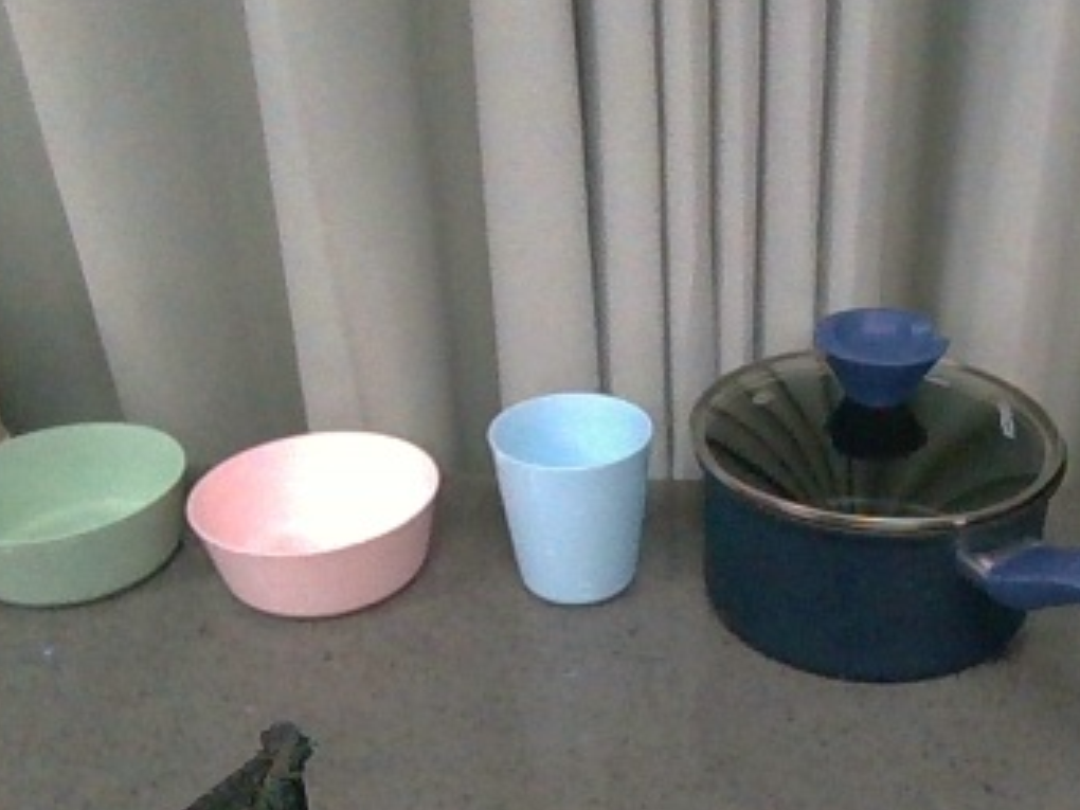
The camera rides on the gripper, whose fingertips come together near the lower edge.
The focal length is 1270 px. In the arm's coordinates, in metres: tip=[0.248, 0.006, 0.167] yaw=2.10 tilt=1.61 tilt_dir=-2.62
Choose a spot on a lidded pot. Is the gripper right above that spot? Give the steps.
Lidded pot: at (878, 525)
Where the gripper would land: below the image
Offset right in the image ≈ 0.052 m
Offset up in the image ≈ 0.374 m
Image right, in the arm's axes = (cos(yaw), sin(yaw)) = (cos(2.10), sin(2.10)) = (-0.505, 0.863)
Image up, in the arm's axes = (-sin(yaw), cos(yaw)) = (-0.863, -0.505)
Move = offset right * image right + offset up * image up = 0.052 * (-0.505, 0.863) + 0.374 * (-0.863, -0.505) = (-0.349, -0.144) m
Goal = tip + move = (0.248, 0.006) + (-0.349, -0.144) = (-0.101, -0.138) m
Length of the move = sqrt((-0.349)^2 + (-0.144)^2) = 0.378 m
Lined up (within 0.02 m)? 0.378 >= 0.02, so no
